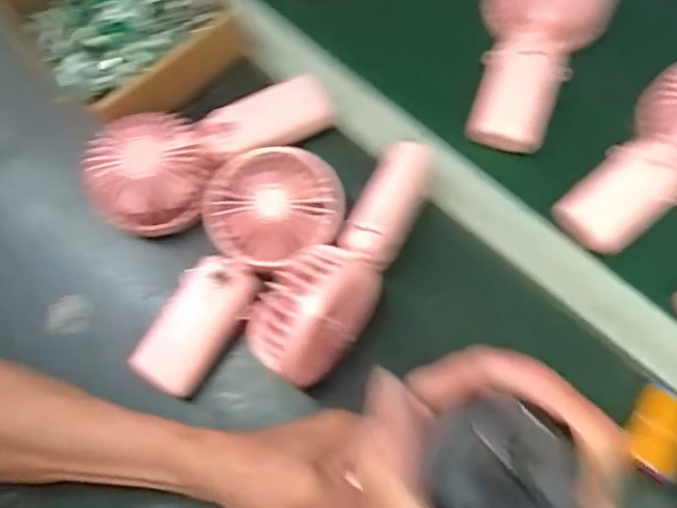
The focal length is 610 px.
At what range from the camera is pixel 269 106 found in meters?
0.46

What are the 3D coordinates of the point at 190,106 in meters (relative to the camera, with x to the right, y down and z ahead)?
(-0.122, -0.121, 0.500)

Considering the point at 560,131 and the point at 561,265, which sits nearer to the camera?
the point at 561,265

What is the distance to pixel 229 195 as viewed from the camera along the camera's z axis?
43.1cm

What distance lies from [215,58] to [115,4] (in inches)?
4.06

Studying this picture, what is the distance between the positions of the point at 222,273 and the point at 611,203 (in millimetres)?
284

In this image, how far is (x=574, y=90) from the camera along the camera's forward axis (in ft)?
2.47

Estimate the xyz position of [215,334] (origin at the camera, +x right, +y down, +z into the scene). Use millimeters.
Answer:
(-85, 56, 421)

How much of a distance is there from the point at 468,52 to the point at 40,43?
1.776 ft

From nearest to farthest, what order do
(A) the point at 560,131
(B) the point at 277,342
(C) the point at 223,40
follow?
(B) the point at 277,342 < (C) the point at 223,40 < (A) the point at 560,131

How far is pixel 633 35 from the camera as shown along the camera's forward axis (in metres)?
0.68

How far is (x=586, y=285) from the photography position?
1.427 ft

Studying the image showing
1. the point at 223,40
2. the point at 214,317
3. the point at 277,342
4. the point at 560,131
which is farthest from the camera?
the point at 560,131

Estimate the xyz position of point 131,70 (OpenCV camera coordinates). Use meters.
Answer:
(-0.160, -0.142, 0.472)

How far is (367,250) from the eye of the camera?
397 millimetres

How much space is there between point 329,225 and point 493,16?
0.785 feet

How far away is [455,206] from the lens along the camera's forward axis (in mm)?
442

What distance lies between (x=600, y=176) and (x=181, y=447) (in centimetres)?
34.4

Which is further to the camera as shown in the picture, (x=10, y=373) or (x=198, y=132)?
(x=198, y=132)

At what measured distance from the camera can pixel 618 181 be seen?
1.449 feet

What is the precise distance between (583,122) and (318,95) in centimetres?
45.1

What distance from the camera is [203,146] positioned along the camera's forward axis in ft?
1.47

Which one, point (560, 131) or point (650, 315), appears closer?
point (650, 315)
